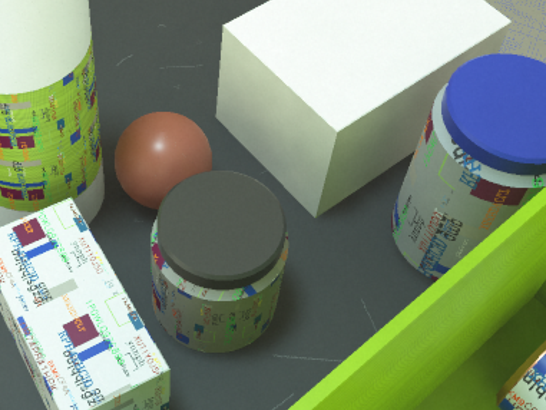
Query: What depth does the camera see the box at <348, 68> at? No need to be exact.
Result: 0.58 meters from the camera.
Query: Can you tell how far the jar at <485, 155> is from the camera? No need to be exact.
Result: It's roughly 0.50 meters from the lens.
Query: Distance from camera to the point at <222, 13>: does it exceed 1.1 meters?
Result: No
